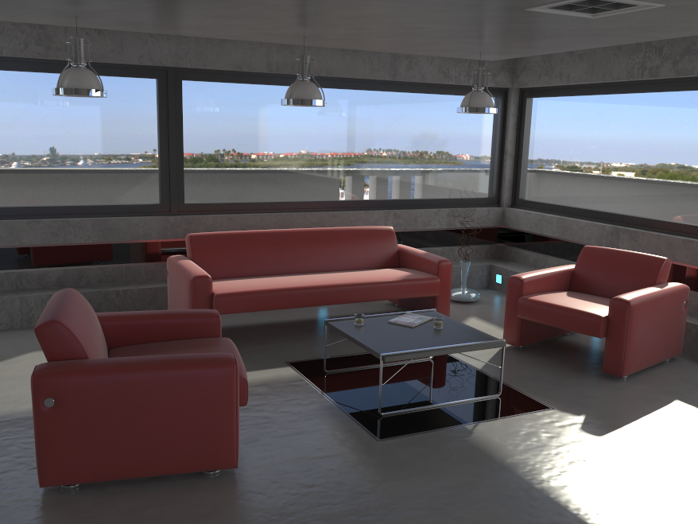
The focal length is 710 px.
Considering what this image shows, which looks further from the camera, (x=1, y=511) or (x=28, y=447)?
(x=28, y=447)

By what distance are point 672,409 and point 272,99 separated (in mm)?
5002

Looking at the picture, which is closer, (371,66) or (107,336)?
(107,336)

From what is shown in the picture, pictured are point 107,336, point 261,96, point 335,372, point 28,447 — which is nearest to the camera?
point 28,447

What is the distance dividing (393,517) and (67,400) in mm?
1741

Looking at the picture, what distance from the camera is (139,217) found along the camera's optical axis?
23.5 feet

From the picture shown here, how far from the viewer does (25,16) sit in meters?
5.22

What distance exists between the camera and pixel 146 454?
12.1ft

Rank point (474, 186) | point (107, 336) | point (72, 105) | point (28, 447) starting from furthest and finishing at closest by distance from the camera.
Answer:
point (474, 186) > point (72, 105) > point (107, 336) > point (28, 447)

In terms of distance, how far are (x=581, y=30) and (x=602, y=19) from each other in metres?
0.52

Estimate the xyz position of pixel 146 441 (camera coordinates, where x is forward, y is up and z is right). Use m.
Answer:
(3.67, -0.94, -1.06)

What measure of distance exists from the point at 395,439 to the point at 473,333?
4.02ft

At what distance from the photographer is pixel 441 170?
880 cm

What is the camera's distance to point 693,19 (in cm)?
460

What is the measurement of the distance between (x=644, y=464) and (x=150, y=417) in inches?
112

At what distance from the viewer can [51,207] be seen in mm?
6873

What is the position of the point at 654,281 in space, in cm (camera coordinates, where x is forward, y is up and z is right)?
(605, -16, 262)

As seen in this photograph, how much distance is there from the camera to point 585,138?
804cm

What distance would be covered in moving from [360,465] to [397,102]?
533 cm

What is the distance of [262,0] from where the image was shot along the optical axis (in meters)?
4.32

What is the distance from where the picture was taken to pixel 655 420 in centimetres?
481

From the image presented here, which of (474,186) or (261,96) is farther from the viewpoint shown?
(474,186)

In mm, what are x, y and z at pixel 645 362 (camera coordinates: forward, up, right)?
(5711, -812, 2407)
